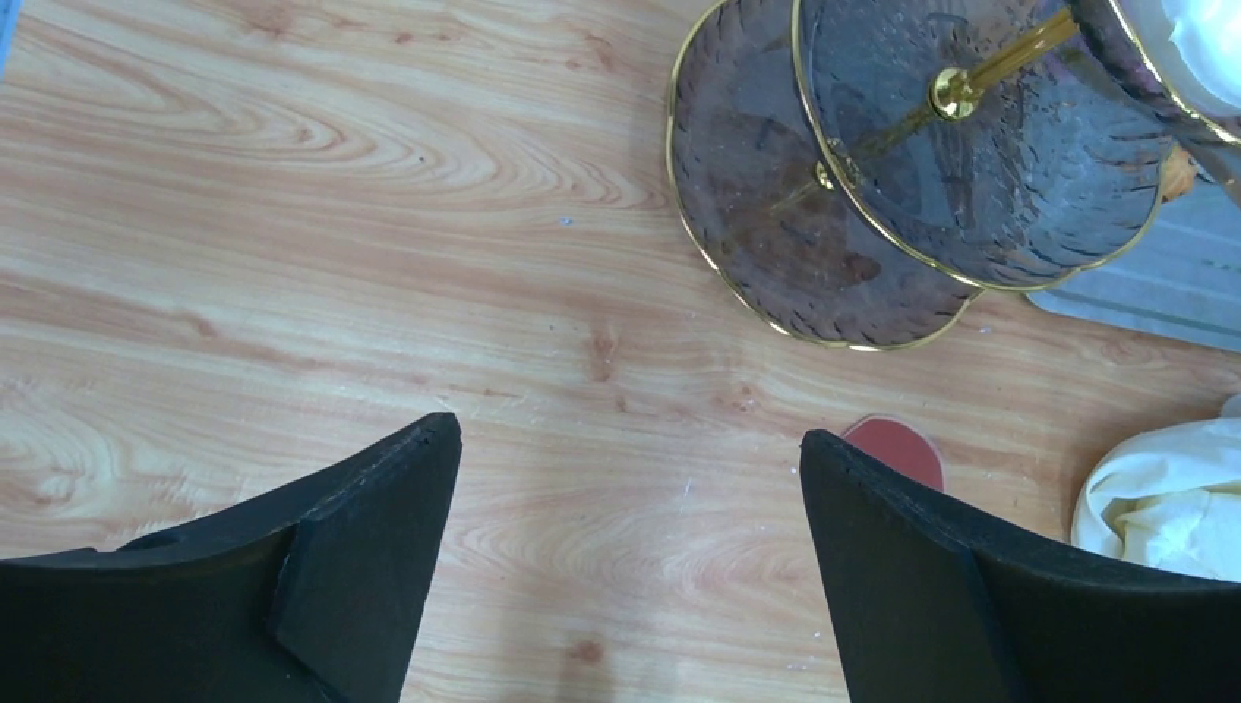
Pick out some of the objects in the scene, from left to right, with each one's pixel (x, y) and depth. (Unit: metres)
- white cloth: [1168, 500]; 0.378 m
- brown food item: [1178, 175]; 0.459 m
- gray plastic tray: [1181, 281]; 0.467 m

